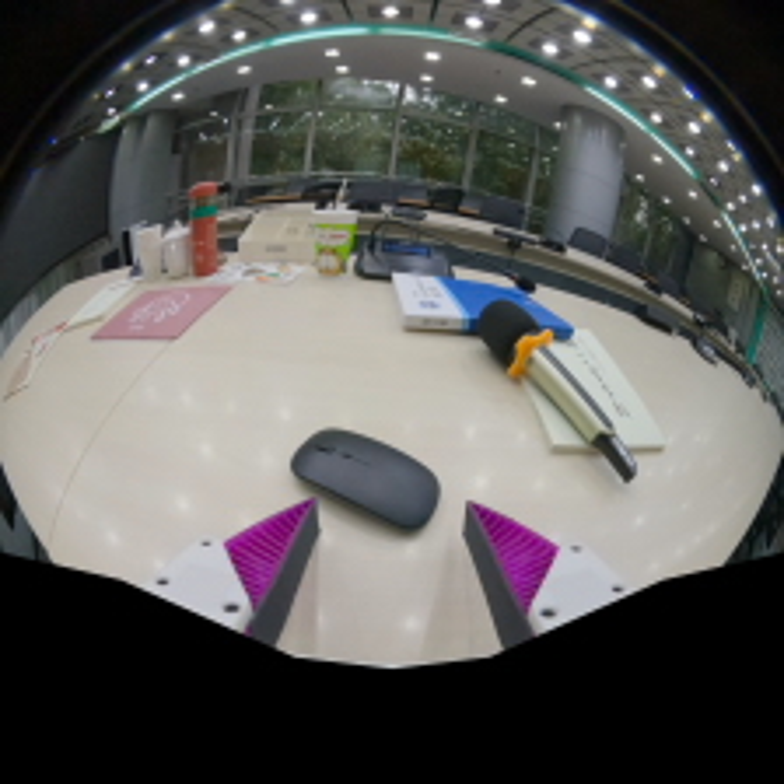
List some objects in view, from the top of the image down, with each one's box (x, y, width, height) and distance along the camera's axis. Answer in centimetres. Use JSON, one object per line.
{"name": "red cylindrical bottle", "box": [189, 182, 28, 94], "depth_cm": 44.8}
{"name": "beige box", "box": [238, 206, 77, 60], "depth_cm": 63.8}
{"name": "green and white carton", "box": [312, 210, 45, 66], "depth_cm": 49.8}
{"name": "white cup", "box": [161, 228, 28, 52], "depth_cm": 49.2}
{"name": "blue and white box", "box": [392, 273, 182, 67], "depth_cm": 44.6}
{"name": "pink folder", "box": [91, 287, 140, 53], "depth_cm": 40.8}
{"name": "microphone with black foam", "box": [476, 301, 161, 182], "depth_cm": 34.1}
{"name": "pale green notebook", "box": [525, 329, 140, 123], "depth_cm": 39.8}
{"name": "black computer mouse", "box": [290, 430, 151, 98], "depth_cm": 20.8}

